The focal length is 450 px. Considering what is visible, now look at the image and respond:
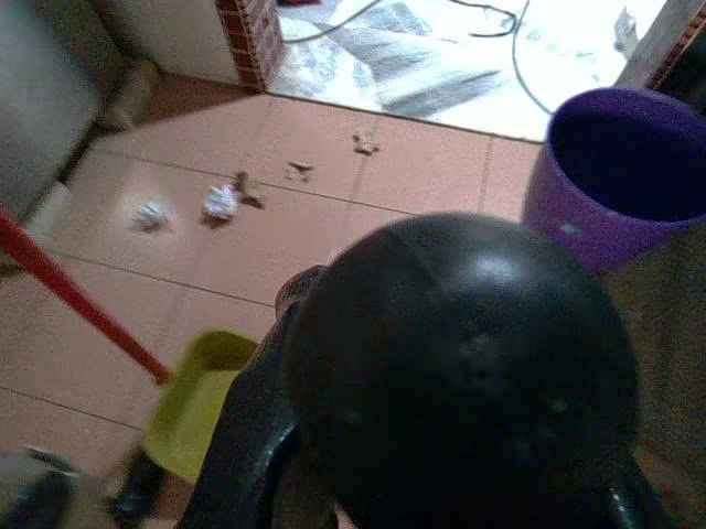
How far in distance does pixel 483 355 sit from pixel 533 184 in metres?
0.813

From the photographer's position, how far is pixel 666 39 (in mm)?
899

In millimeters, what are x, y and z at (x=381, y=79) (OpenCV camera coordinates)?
(77, -480, 1214)

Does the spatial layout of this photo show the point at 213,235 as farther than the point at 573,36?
No

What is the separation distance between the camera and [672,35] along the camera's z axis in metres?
0.880

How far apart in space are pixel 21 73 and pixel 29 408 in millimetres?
648

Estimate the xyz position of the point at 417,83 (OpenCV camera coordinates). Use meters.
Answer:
(0.175, -0.468, 1.206)

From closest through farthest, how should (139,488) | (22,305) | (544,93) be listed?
1. (139,488)
2. (22,305)
3. (544,93)

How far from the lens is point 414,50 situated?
1.264 metres

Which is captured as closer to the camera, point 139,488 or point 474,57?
point 139,488

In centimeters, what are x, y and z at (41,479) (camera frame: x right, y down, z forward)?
(-33.1, 23.8, 47.8)

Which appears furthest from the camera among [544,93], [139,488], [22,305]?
[544,93]

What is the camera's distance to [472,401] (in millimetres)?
65

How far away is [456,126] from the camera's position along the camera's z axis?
1.133 meters

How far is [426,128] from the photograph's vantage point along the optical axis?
1.131 metres

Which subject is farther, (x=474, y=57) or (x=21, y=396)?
(x=474, y=57)

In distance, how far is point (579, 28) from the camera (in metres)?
1.277

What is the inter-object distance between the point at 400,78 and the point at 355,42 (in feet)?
0.636

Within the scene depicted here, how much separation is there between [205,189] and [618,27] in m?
1.194

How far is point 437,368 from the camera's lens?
6.7 cm

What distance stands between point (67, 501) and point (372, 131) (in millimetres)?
938

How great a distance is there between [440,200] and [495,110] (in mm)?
320

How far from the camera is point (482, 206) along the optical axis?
1.019 metres
